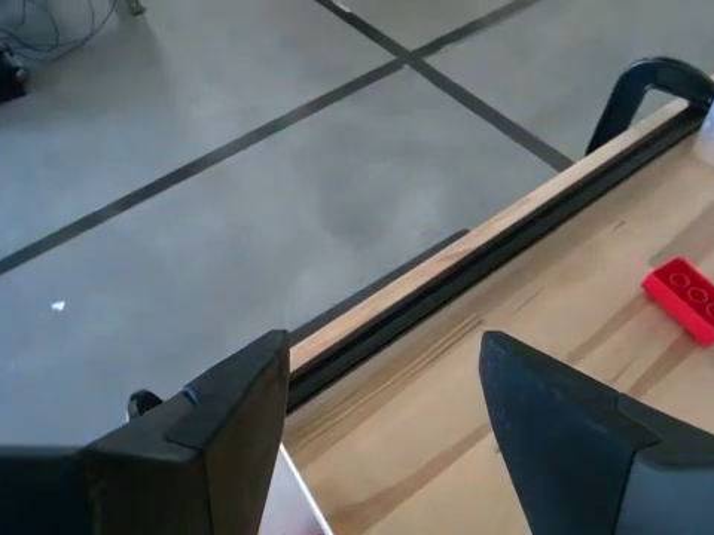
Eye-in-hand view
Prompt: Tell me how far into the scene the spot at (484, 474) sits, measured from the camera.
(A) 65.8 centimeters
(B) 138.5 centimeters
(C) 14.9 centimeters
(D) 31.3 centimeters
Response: D

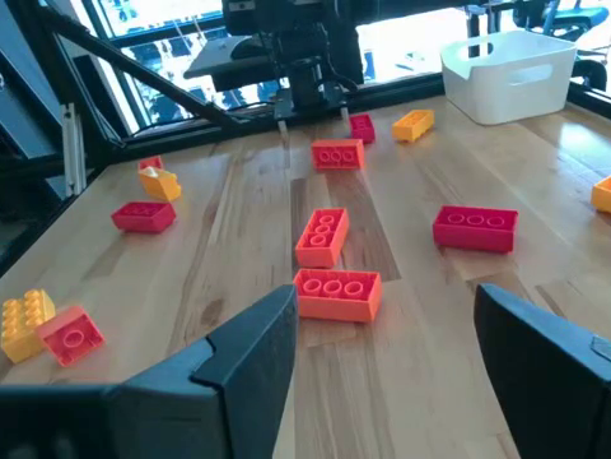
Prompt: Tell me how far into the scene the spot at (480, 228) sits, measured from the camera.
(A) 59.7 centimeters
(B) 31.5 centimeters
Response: B

